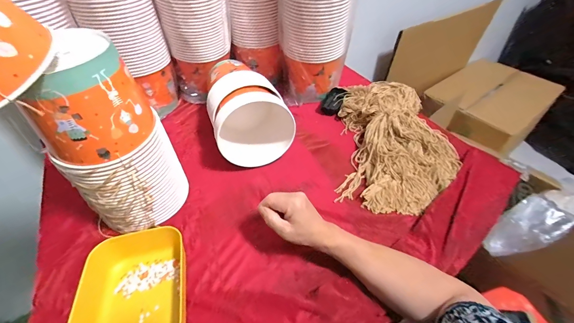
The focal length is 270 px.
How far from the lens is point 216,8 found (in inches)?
25.32

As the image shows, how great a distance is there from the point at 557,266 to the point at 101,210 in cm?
110.9

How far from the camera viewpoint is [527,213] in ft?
2.29

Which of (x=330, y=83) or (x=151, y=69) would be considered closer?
(x=151, y=69)

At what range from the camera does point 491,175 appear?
22.39 inches

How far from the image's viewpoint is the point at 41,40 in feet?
1.00

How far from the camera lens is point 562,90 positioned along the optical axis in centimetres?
160.5

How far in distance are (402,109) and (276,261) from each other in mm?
464

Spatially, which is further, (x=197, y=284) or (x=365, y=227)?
(x=365, y=227)

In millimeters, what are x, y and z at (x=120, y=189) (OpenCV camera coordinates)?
(-264, 44, 426)

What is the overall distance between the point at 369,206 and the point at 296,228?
200 millimetres

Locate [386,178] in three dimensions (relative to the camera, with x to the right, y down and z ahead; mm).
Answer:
(205, 36, 557)

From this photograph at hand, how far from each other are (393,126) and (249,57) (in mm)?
459

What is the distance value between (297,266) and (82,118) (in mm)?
381

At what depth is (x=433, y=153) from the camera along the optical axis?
0.57 metres

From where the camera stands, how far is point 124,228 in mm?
493

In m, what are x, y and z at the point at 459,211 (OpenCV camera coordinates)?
(0.333, 0.097, 0.519)

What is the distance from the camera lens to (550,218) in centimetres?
68.6

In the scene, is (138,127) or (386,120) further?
(386,120)

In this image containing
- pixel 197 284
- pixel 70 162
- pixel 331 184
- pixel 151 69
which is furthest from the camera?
pixel 151 69

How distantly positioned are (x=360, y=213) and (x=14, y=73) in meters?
0.53

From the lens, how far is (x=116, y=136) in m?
0.38

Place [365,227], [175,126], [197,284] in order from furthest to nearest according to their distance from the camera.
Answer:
[175,126], [365,227], [197,284]
